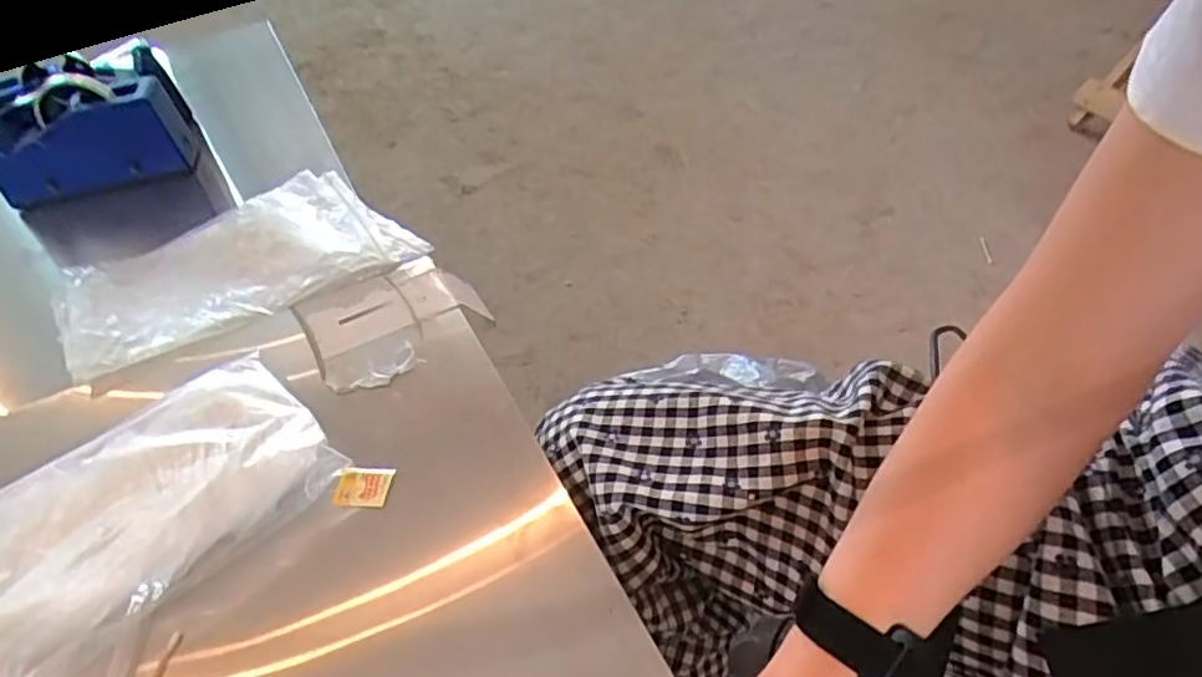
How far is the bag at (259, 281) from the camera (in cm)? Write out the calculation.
Edges: (65, 364), (411, 231)
Physical span ≈ 35.6 cm
Span in pixels = √((411 − 65)² + (364 − 231)²) = 371 px
Focal length ≈ 710 px
Distance from the camera = focal length × physical span / span in pixels = 710 × 35.6 / 371 = 68.1 cm
